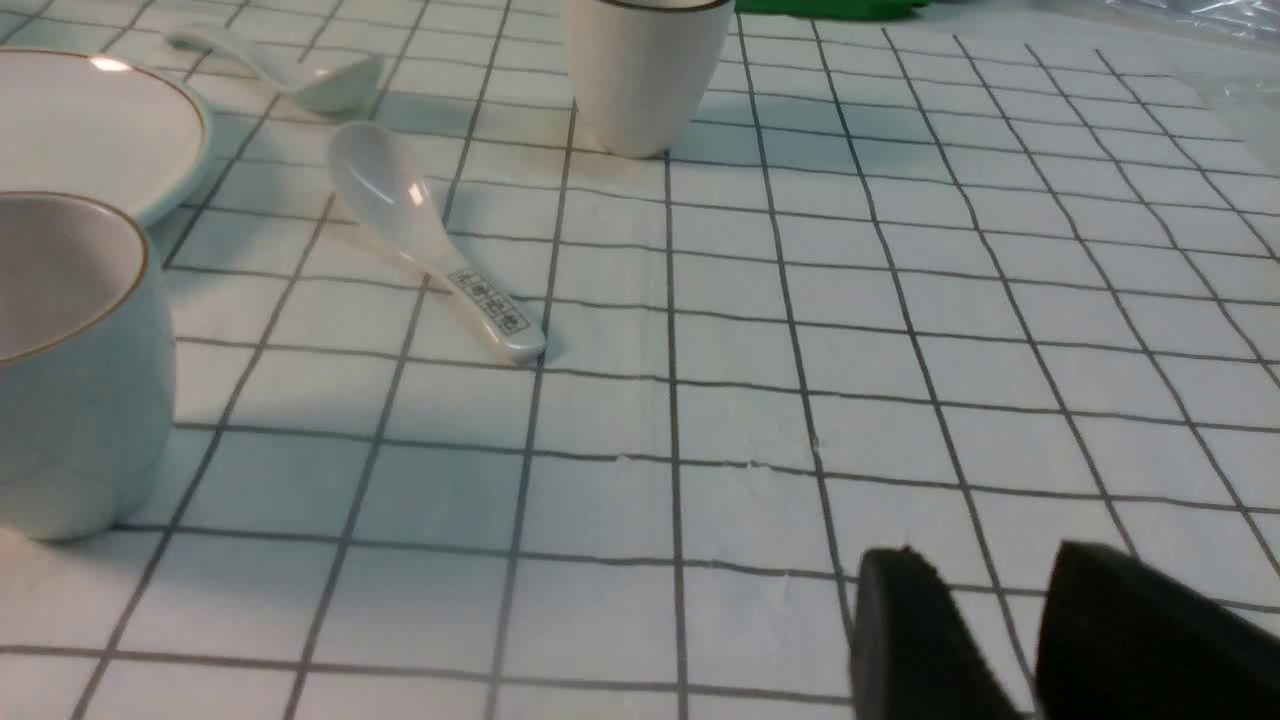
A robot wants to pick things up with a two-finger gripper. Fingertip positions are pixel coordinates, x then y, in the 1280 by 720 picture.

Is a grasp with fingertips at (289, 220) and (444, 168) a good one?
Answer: Yes

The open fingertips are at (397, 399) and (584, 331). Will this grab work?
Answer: No

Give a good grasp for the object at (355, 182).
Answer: [[307, 252], [482, 208]]

